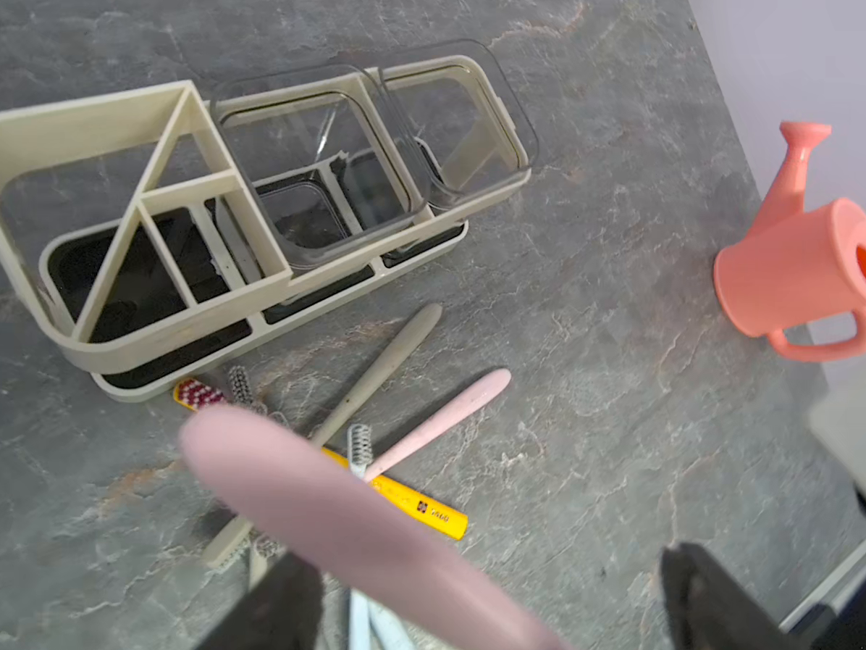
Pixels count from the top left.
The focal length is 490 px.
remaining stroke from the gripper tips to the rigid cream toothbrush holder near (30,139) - 10.7 cm
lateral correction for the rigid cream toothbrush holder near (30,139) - left
